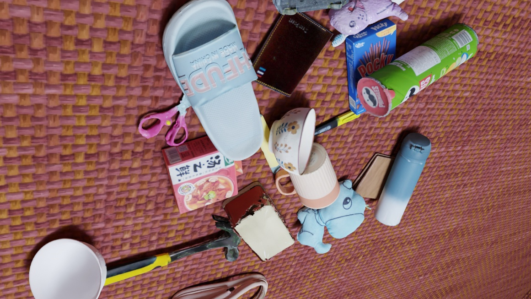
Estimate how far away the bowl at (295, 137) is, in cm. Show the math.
Edges: (298, 107), (289, 173)
Actual span ≈ 11.0 cm
Apparent span = √((298 - 289)² + (173 - 107)²) = 67 px
Focal length ≈ 420 px
Depth = focal length · actual span / apparent span = 420 · 11.0 / 67 = 69.0 cm
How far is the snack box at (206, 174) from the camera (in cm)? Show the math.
Edges: (170, 183), (241, 161)
Actual span ≈ 12.0 cm
Apparent span = √((241 - 170)² + (183 - 161)²) = 74 px
Depth = focal length · actual span / apparent span = 420 · 12.0 / 74 = 68.1 cm
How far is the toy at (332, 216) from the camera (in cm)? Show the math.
Edges: (298, 241), (361, 196)
Actual span ≈ 16.6 cm
Apparent span = √((361 - 298)² + (241 - 196)²) = 77 px
Depth = focal length · actual span / apparent span = 420 · 16.6 / 77 = 90.5 cm
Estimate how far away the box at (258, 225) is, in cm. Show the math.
Edges: (238, 191), (277, 253)
Actual span ≈ 14.3 cm
Apparent span = √((277 - 238)² + (253 - 191)²) = 73 px
Depth = focal length · actual span / apparent span = 420 · 14.3 / 73 = 82.3 cm
